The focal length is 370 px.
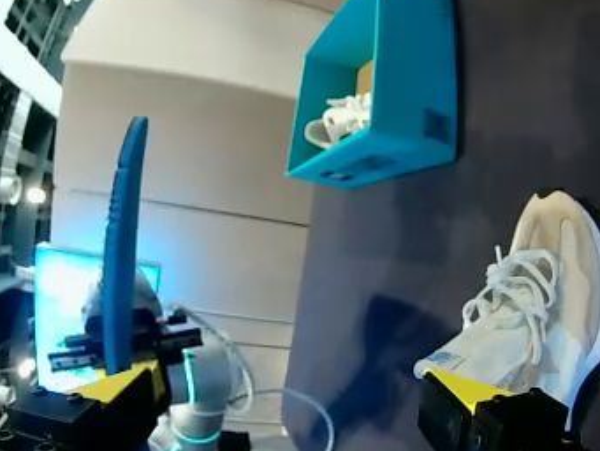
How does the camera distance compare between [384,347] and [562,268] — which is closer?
[562,268]

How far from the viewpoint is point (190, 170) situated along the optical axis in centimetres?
184.4

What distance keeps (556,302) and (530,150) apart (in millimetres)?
192

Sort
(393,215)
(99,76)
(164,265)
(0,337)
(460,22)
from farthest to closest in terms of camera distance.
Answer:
(0,337) > (164,265) > (99,76) > (393,215) > (460,22)

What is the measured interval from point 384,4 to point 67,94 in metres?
1.693

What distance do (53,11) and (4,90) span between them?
1648 millimetres

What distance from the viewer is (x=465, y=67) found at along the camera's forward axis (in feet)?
1.524

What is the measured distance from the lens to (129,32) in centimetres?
152.5

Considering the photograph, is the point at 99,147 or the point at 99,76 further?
the point at 99,147

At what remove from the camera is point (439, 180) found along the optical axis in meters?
0.508

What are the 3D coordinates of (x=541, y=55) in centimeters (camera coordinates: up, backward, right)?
(19.9, -33.0, 27.9)

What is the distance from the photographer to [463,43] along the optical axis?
47.0 cm

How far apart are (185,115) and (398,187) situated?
1.387 metres

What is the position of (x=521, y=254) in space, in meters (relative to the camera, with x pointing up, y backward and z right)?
(-0.022, -0.259, 0.178)

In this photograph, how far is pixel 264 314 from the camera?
214.5cm

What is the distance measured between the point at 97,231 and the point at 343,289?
1599 mm

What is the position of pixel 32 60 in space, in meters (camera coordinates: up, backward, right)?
(2.698, -4.362, -4.236)

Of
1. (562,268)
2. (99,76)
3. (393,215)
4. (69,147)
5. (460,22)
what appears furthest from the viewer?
(69,147)

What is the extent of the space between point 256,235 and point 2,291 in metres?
6.079

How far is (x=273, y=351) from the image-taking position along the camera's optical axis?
7.248 feet

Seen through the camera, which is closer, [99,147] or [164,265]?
[99,147]

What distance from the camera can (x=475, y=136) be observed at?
43.9 cm

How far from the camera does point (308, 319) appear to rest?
90.3 centimetres
